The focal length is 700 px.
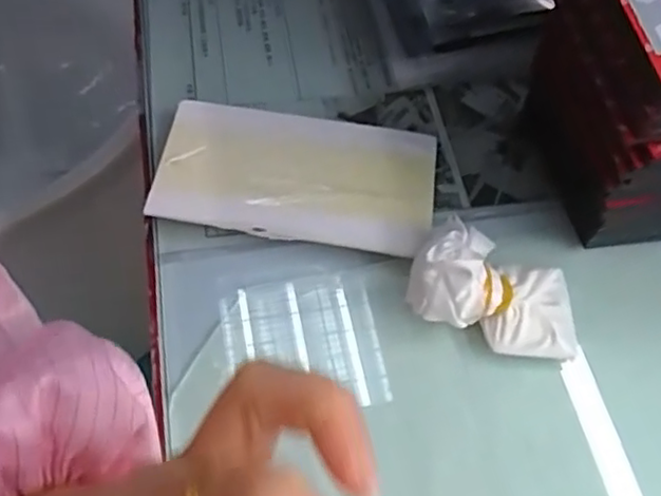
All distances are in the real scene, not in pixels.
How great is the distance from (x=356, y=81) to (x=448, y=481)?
238mm

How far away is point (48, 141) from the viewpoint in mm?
1025

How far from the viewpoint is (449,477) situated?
325mm

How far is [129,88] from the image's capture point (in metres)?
1.004

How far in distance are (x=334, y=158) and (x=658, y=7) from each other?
17.3 centimetres

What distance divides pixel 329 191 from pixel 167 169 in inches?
3.54

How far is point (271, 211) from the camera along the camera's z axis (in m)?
0.367

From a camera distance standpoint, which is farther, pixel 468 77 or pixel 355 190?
pixel 468 77

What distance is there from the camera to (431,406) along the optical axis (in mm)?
338

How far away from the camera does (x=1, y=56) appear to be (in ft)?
3.214

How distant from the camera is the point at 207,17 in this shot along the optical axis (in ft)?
1.463

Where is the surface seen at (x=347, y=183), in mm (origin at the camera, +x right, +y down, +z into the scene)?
(9, -36, 376)

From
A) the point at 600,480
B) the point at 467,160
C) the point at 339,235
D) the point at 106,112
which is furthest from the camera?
the point at 106,112

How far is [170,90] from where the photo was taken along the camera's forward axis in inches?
16.35

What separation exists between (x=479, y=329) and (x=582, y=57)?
138 millimetres

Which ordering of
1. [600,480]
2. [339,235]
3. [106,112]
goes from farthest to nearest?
1. [106,112]
2. [339,235]
3. [600,480]

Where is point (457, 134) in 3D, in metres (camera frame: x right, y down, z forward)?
(0.076, -0.069, 0.422)

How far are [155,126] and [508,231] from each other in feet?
0.688

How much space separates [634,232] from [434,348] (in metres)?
0.125

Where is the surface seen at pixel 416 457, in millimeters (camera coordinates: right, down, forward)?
(38, 93, 327)

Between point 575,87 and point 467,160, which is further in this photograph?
point 467,160

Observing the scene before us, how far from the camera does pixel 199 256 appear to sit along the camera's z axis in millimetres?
370

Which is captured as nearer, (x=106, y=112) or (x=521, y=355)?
(x=521, y=355)
